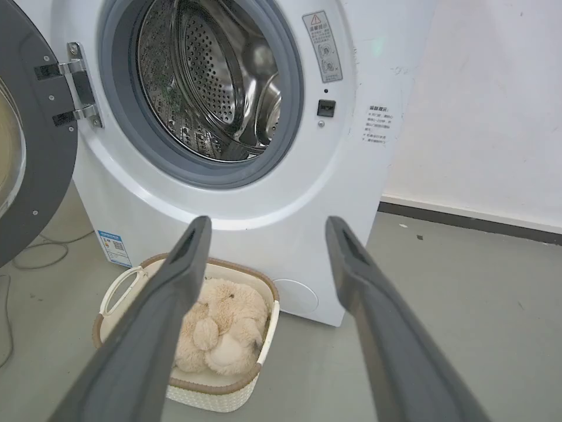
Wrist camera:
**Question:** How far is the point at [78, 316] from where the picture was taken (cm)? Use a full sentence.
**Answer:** From where the picture was taken, the point at [78, 316] is about 62.8 cm away.

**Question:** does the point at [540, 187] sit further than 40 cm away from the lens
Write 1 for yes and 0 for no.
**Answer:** 1

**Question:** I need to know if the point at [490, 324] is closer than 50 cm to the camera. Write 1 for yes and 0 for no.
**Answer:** 0

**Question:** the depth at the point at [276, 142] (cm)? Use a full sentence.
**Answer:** The point at [276, 142] sits 43.0 cm from the camera.

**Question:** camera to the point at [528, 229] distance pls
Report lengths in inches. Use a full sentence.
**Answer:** The z-distance from the camera to the point at [528, 229] is 35.6 in.

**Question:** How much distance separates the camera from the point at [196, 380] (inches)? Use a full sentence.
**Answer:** The z-distance from the camera to the point at [196, 380] is 19.6 in.

